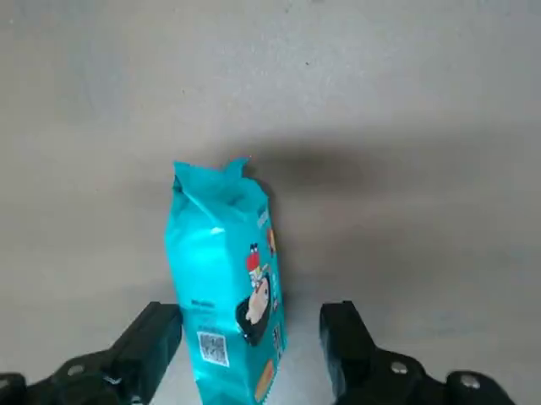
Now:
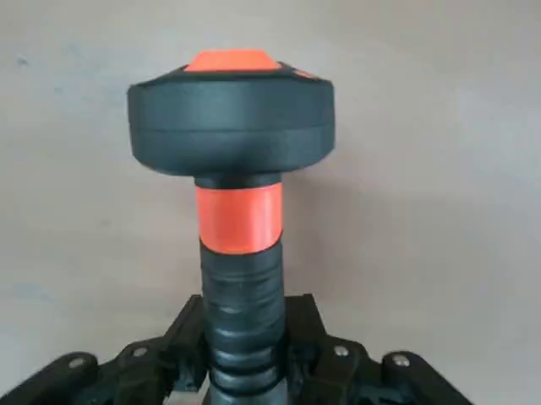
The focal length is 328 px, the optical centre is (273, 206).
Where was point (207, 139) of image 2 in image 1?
moved
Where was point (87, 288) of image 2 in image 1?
out of view
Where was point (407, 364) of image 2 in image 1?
on the gripper
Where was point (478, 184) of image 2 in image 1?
out of view
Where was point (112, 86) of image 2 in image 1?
out of view
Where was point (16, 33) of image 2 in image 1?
out of view
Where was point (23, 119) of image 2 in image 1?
[418, 40]
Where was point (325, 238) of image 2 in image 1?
out of view
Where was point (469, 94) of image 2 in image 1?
out of view
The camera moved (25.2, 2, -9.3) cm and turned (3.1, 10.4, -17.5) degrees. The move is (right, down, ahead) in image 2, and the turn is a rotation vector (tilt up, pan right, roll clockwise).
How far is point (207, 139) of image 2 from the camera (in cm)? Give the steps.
Same point in image 1: it moved, so can't triangulate
Depth by eye ~ 7.4 cm
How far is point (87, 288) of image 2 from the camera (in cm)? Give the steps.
Same point in image 1: out of view, so can't triangulate
Depth by eye ~ 28.0 cm
